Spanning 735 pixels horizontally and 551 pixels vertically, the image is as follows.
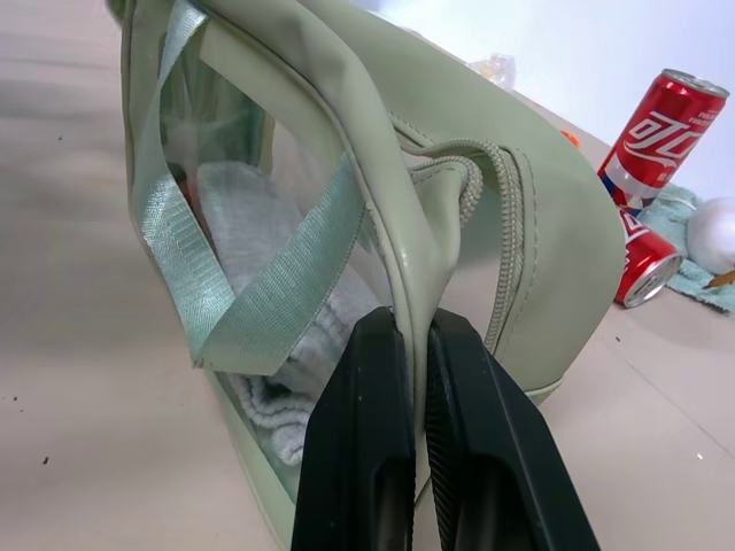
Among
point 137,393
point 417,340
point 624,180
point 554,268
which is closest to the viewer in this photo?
point 417,340

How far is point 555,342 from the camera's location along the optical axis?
0.397 feet

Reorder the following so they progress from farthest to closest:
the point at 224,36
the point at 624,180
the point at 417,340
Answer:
the point at 624,180 → the point at 224,36 → the point at 417,340

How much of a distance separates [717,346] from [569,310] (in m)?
0.292

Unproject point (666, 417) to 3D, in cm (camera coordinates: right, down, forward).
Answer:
(17.7, 8.2, 25.9)

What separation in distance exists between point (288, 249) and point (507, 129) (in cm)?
6.5

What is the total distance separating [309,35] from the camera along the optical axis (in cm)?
11.8

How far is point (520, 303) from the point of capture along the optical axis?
108 mm

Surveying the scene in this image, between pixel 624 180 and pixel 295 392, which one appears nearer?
pixel 295 392

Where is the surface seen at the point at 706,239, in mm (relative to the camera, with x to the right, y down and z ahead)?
(284, -30, 367)

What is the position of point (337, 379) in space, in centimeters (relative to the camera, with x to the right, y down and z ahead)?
(-0.4, 1.6, 7.2)

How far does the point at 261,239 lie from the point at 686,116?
353 millimetres

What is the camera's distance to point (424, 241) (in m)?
0.084

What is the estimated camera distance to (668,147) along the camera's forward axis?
0.370 m

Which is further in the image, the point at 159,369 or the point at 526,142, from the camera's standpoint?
the point at 159,369

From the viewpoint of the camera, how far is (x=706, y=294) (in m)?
0.368

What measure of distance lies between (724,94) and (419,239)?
0.401 metres

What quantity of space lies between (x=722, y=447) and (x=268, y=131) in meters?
0.301

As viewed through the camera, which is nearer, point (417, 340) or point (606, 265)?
point (417, 340)

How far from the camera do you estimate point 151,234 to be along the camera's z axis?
0.622ft

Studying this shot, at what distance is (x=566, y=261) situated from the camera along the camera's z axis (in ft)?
0.362

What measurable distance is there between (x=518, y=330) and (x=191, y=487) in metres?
0.140

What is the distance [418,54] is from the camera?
0.136 meters
